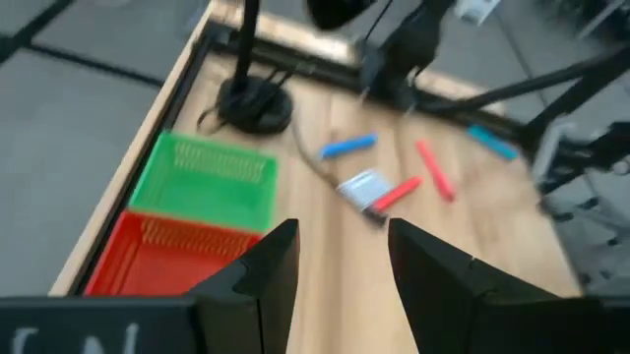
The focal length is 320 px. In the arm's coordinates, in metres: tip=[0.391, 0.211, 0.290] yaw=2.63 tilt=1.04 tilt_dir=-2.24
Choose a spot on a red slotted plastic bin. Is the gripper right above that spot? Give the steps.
Red slotted plastic bin: at (164, 252)
Going straight down, the gripper lands: below the image
Gap right in the image: about -0.121 m
Gap up in the image: about 0.112 m
Image right, in the arm's axes = (cos(yaw), sin(yaw)) = (cos(2.63), sin(2.63)) = (-0.872, 0.490)
Image up, in the arm's axes = (-sin(yaw), cos(yaw)) = (-0.490, -0.872)
Move = gap right * image right + gap up * image up = -0.121 * (-0.872, 0.490) + 0.112 * (-0.490, -0.872) = (0.051, -0.157) m
New position = tip + move = (0.391, 0.211) + (0.051, -0.157) = (0.442, 0.054) m
Length of the move = sqrt(0.051^2 + (-0.157)^2) = 0.165 m
Lined up (within 0.02 m)? 0.165 >= 0.02, so no
